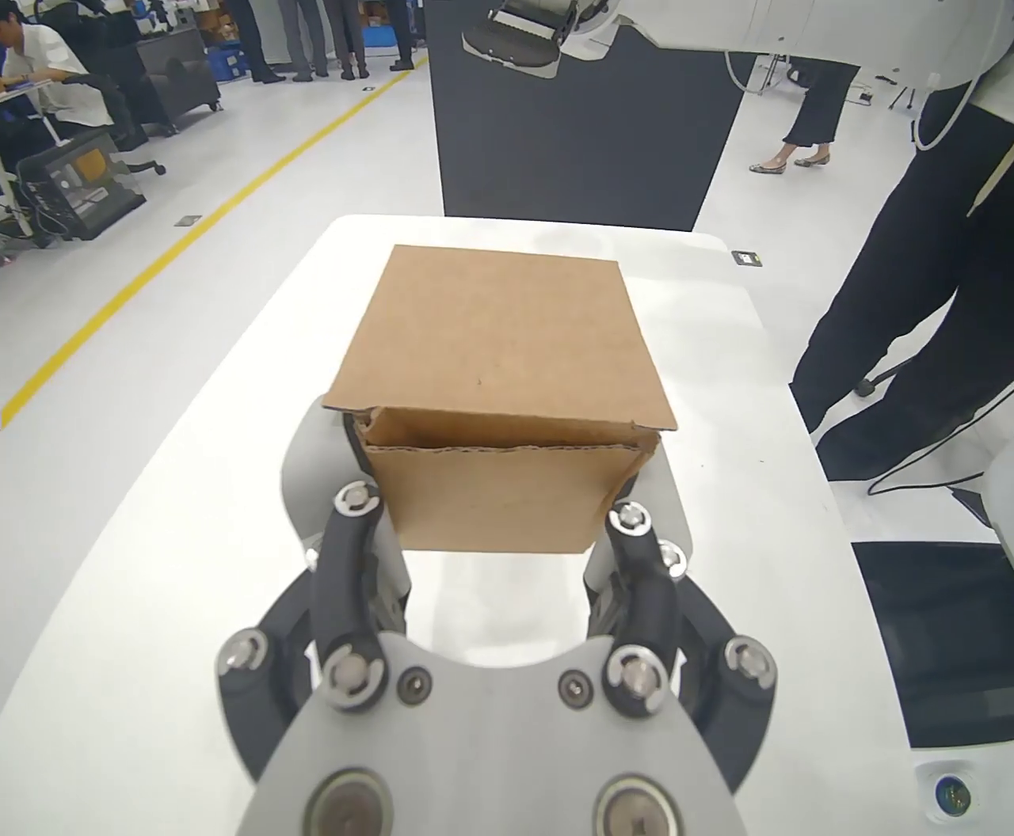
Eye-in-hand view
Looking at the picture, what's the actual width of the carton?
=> 82 millimeters
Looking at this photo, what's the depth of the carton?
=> 101 millimeters
